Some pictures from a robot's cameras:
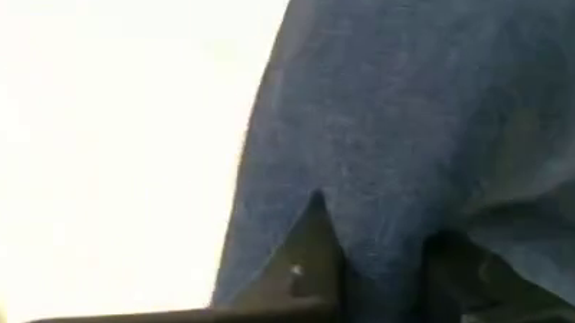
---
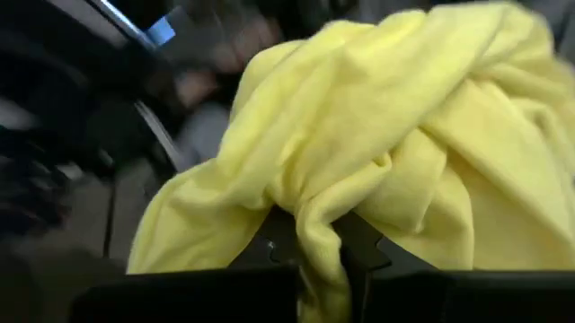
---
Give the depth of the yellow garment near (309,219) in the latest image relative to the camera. roughly 82 mm
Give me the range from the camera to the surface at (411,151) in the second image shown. roughly 103 mm
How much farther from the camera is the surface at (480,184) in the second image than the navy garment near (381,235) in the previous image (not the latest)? 37 mm
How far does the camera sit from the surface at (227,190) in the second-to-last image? roughly 229 mm
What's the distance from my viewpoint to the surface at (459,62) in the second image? roughly 104 mm
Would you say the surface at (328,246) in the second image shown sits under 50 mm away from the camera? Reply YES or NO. NO
